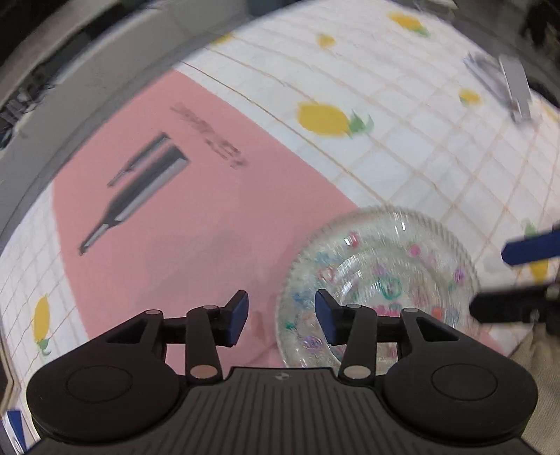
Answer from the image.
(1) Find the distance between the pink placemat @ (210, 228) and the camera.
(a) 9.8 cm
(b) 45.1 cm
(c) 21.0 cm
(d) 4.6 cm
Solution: c
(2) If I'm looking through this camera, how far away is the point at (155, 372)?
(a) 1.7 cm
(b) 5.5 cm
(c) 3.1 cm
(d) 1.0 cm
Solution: b
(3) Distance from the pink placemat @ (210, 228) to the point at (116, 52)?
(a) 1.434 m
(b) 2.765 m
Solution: a
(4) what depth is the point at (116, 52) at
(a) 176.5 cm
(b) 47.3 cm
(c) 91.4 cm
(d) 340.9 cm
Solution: c
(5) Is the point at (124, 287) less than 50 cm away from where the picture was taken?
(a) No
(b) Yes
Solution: b
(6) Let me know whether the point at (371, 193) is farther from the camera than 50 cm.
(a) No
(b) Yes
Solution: a
